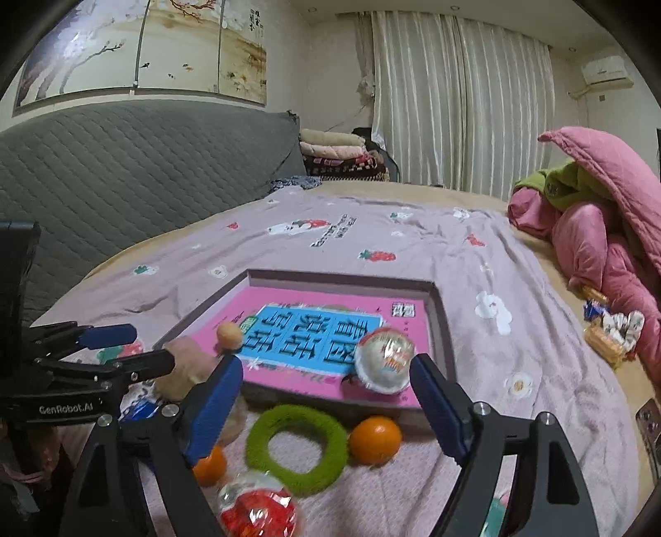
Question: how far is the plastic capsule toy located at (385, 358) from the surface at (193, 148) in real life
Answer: They're about 1101 mm apart.

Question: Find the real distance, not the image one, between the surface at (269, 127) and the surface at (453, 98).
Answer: About 1984 mm.

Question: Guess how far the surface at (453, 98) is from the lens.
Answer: I'd estimate 1840 mm.

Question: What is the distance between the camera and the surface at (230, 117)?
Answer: The surface at (230, 117) sits about 1024 mm away.

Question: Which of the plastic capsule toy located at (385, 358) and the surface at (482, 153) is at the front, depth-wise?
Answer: The plastic capsule toy located at (385, 358) is nearer.

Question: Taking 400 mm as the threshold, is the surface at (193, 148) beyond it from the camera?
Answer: yes

